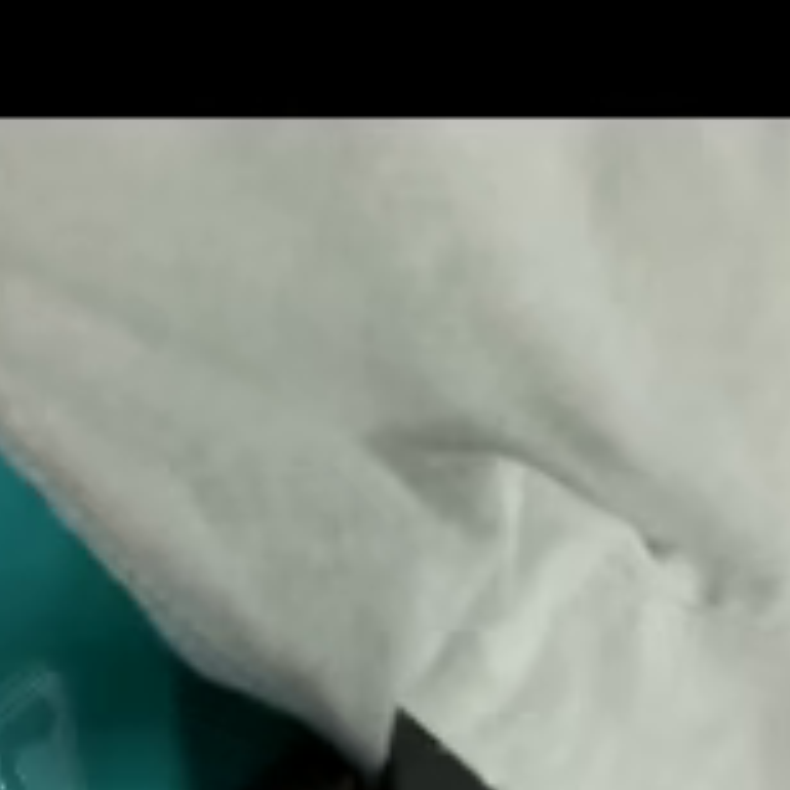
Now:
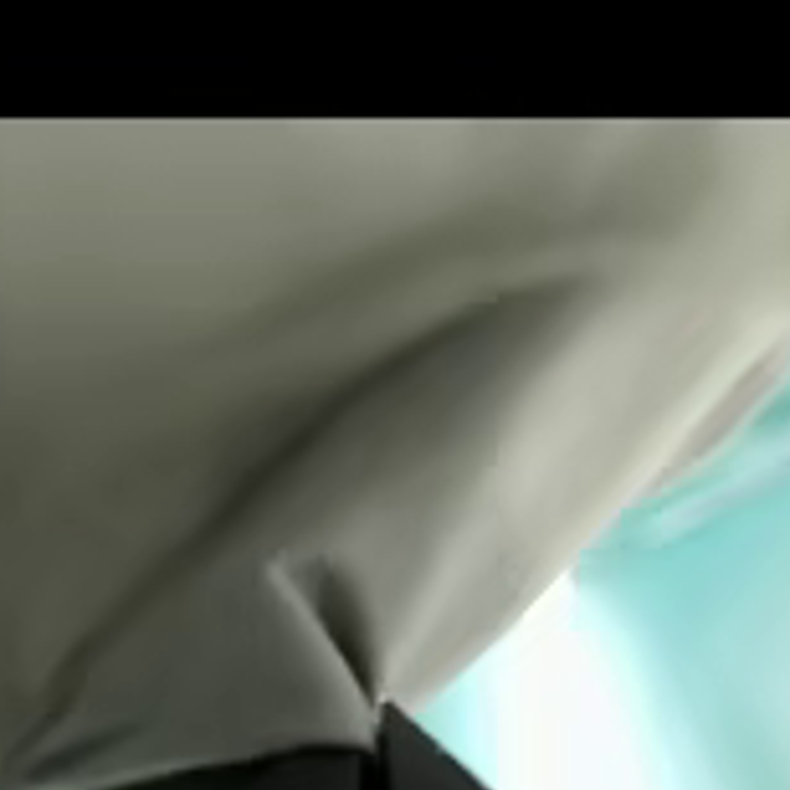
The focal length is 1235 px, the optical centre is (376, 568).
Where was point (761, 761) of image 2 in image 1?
out of view
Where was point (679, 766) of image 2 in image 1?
out of view
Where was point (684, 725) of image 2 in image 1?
out of view
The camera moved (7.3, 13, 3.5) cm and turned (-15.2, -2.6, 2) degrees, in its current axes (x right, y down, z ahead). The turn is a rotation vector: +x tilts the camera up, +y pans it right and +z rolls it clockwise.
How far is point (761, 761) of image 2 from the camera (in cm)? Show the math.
Match in image 1: out of view, so can't triangulate
Estimated depth ≈ 48.3 cm
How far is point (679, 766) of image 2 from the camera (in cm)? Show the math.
Match in image 1: out of view, so can't triangulate
Estimated depth ≈ 45.0 cm
